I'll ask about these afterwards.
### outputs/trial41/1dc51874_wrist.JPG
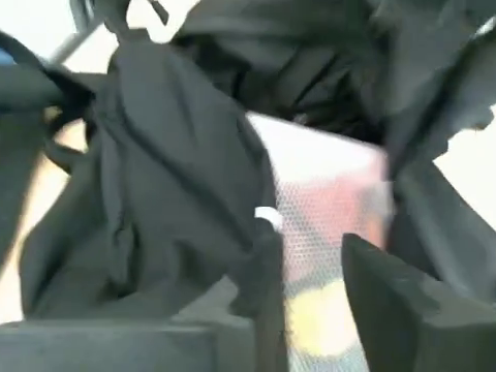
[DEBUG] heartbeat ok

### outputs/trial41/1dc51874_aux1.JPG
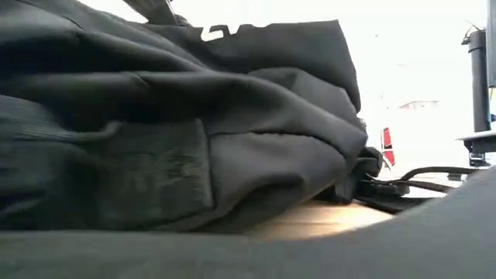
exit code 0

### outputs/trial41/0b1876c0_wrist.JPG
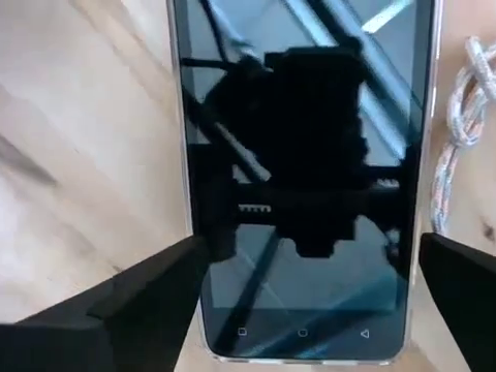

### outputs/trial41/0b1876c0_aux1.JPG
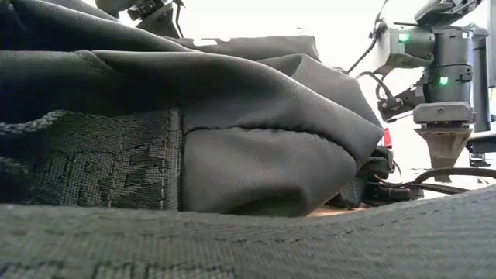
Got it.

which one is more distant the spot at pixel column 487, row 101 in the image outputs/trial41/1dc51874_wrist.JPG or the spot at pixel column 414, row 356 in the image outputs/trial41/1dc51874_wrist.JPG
The spot at pixel column 487, row 101 in the image outputs/trial41/1dc51874_wrist.JPG
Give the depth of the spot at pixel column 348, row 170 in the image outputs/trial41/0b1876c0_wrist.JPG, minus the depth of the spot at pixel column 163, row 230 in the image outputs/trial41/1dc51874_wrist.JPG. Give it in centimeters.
-13.8 cm
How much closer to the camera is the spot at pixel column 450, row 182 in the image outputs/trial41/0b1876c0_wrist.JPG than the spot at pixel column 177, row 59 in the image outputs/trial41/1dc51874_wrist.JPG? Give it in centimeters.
12.0 cm
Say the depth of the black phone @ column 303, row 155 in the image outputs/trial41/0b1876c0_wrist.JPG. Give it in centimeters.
Roughly 9.6 cm
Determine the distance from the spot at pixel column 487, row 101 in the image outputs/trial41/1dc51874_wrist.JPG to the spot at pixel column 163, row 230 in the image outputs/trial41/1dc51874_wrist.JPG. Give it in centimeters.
Roughly 19.9 cm
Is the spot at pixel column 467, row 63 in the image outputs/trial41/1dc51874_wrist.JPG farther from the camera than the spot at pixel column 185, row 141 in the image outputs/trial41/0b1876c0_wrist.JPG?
Yes
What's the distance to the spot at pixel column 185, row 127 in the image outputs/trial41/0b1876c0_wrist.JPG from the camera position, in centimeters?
Roughly 9.9 cm
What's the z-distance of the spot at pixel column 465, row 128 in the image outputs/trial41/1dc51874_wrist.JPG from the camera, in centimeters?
Roughly 13.3 cm
